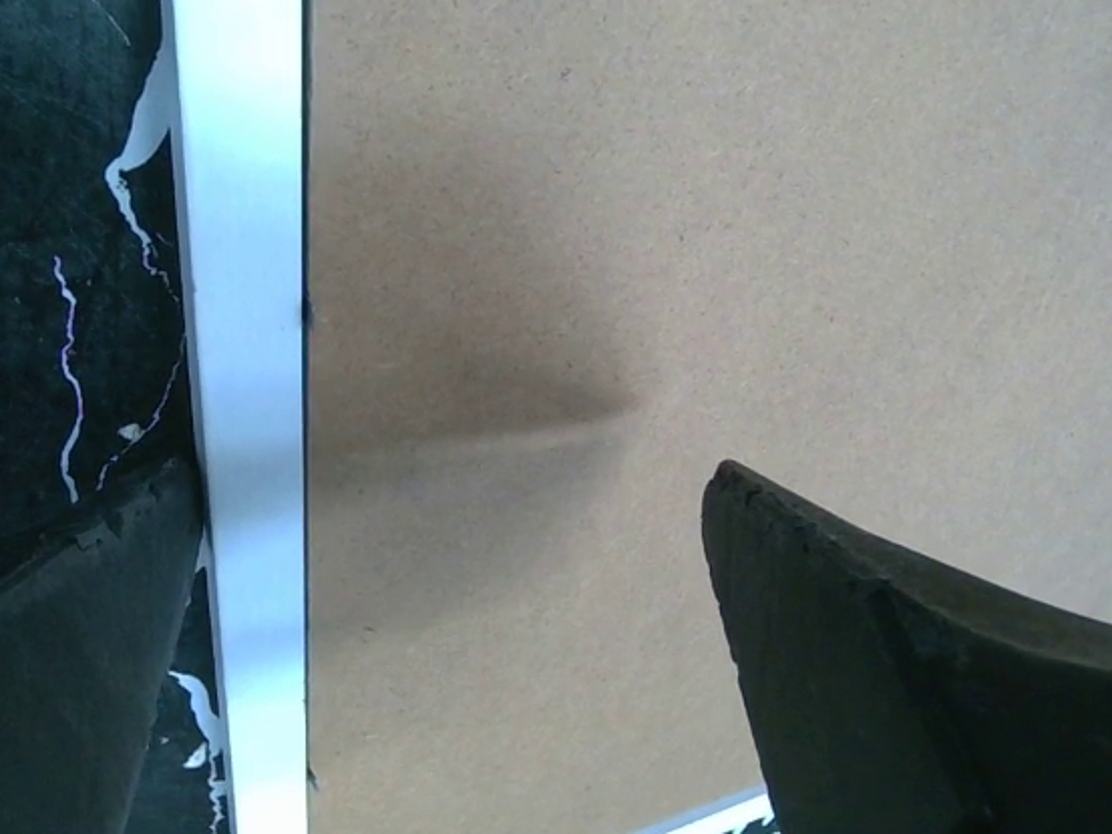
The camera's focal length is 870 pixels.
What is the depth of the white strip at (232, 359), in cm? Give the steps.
Actual size ≈ 1.6 cm
Opposite edges: (191, 359), (301, 359)
Size in pixels = 301 - 191 = 110 px
Distance from the camera = focal length · actual size / size in pixels = 870 · 1.6 / 110 = 12.7 cm
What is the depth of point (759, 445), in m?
0.19
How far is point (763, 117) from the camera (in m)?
0.15
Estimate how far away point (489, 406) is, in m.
0.16
